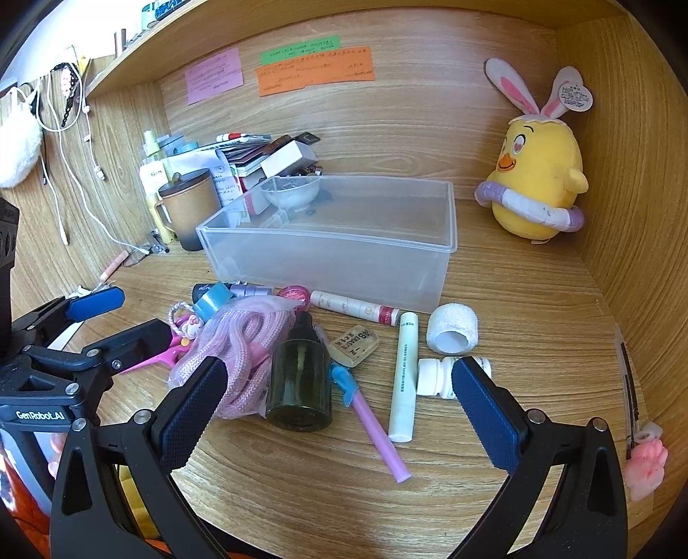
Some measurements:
**Question:** With a barrier placed midway between the green bottle near (299, 394) and the white bandage roll near (452, 325), which side of it in the image, right or left, would the arm reach to grab the white bandage roll near (452, 325)?
[A] right [B] left
**Answer:** [A]

**Question:** Judging sizes from this photo as if everything were the same distance away, would you underestimate or overestimate the size of the brown mug near (189, 201) relative to the white bandage roll near (452, 325)?
[A] underestimate [B] overestimate
**Answer:** [A]

**Question:** A guess about which side of the yellow plush chick near (541, 164) the brown mug near (189, 201) is on turned out incorrect. Which side was guessed, left or right?
[A] left [B] right
**Answer:** [B]

**Question:** If you cut the photo vertically between the yellow plush chick near (541, 164) and the brown mug near (189, 201), would the brown mug near (189, 201) be on the right-hand piece?
[A] yes [B] no
**Answer:** [B]

**Question:** Which of the brown mug near (189, 201) or the white bandage roll near (452, 325) would a wiper moving downward from the image's top border reach sooner?
[A] the white bandage roll [B] the brown mug
**Answer:** [B]

**Question:** A robot reported the green bottle near (299, 394) as the more distant object compared with the yellow plush chick near (541, 164). Was that report accurate?
[A] yes [B] no
**Answer:** [B]

